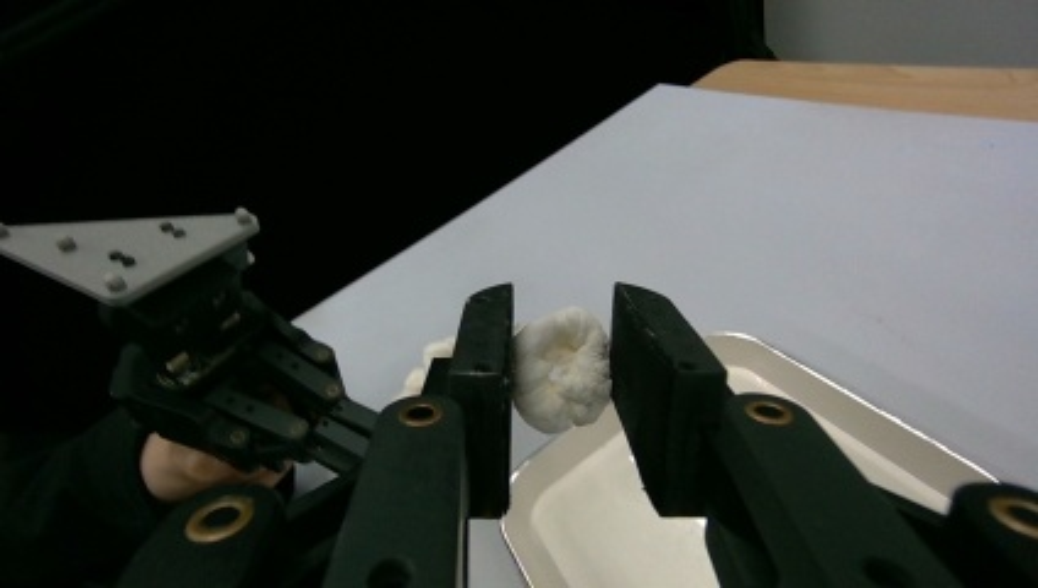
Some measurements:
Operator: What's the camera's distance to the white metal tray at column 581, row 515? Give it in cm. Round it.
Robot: Around 24 centimetres.
